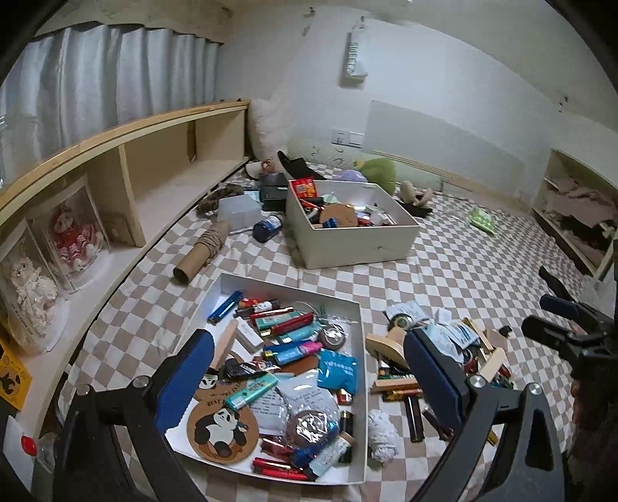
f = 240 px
In this image, the depth of point (207, 108) is roughly 56.9 centimetres.
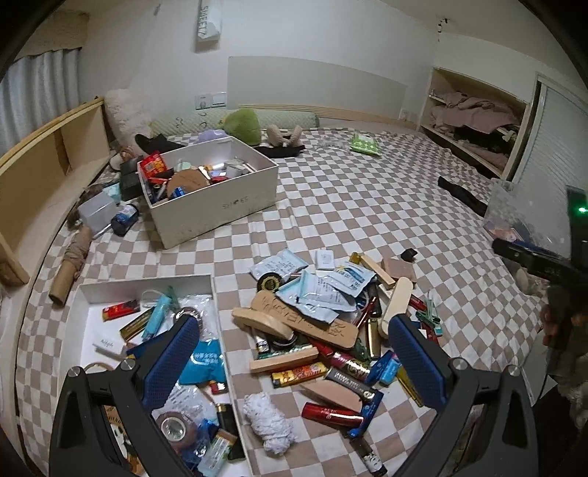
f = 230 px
In this image, the depth of point (459, 309) is roughly 37.9 centimetres.
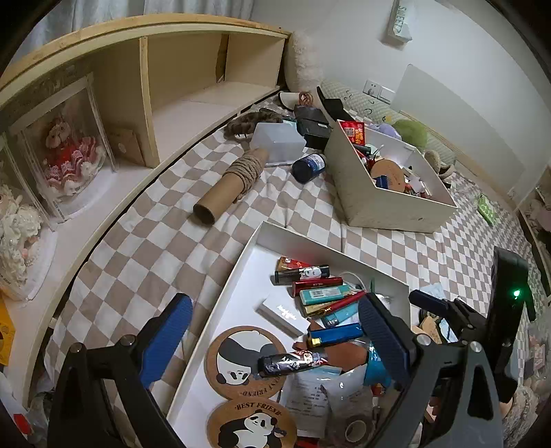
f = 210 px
In this image, the depth of point (372, 95) is roughly 88.5 centimetres.
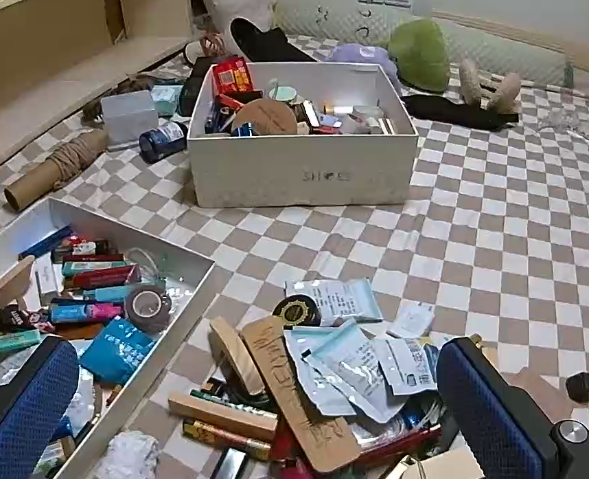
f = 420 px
In this image, the depth of point (217, 260) is roughly 52.1 centimetres.
